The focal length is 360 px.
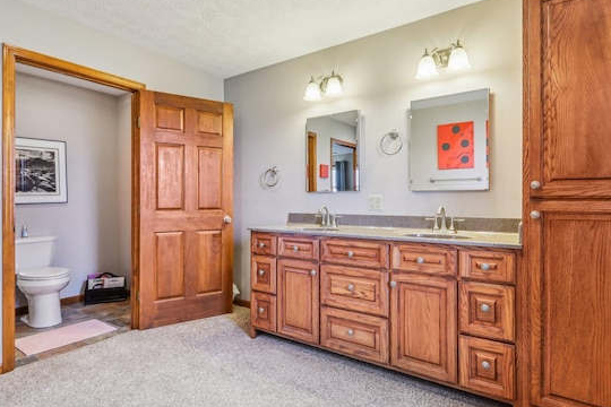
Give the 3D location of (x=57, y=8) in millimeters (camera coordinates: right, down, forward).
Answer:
(-1687, -1328, 2452)

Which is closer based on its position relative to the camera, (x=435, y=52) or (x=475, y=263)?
(x=475, y=263)

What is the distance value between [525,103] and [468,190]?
783mm

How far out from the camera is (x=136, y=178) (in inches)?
120

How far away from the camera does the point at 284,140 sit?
336 cm

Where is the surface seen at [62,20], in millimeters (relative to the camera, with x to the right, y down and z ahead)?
(-1727, -1302, 2568)

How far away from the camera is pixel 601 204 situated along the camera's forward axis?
4.97 ft

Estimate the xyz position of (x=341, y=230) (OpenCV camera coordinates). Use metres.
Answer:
(0.26, 0.19, 2.60)

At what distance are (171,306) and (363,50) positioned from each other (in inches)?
105

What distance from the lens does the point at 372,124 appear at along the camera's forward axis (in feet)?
9.17

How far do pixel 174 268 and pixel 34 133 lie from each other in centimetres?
208

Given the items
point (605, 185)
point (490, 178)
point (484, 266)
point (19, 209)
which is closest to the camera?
point (605, 185)

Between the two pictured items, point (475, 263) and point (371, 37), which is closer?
point (475, 263)

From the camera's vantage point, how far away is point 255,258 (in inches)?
110

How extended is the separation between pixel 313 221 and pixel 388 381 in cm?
142

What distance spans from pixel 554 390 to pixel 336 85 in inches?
93.7

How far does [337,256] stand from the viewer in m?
2.35

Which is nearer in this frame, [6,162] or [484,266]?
[484,266]

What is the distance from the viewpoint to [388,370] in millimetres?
2265

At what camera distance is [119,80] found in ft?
9.59

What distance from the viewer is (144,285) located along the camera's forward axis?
3.01 meters

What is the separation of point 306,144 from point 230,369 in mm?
1885

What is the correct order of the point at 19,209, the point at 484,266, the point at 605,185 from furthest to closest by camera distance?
the point at 19,209 > the point at 484,266 > the point at 605,185
